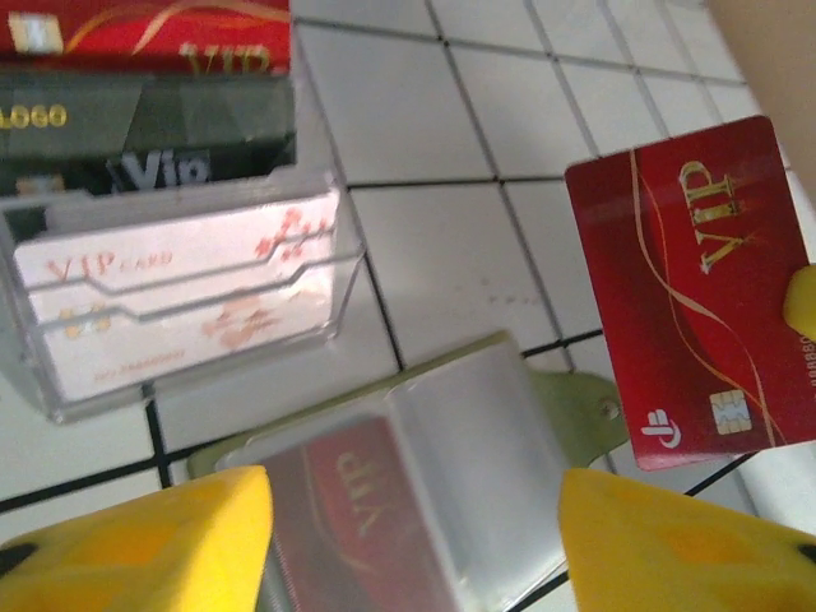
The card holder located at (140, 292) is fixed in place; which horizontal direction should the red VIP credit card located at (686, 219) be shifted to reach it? Left
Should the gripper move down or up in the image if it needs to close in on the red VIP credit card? Up
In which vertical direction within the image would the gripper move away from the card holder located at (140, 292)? Down
